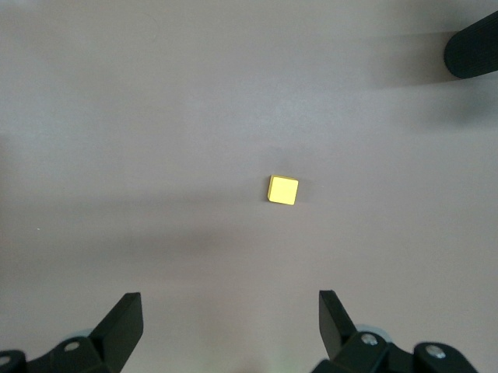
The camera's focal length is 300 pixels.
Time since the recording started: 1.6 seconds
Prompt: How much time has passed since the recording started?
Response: 1.6 seconds have passed since the recording started.

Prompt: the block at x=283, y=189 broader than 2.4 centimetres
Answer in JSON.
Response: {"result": true}

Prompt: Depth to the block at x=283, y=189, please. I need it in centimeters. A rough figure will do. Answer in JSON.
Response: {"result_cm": 60}

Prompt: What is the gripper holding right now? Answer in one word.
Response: Nothing

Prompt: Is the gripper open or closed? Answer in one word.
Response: Open

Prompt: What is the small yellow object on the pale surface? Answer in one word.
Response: Block

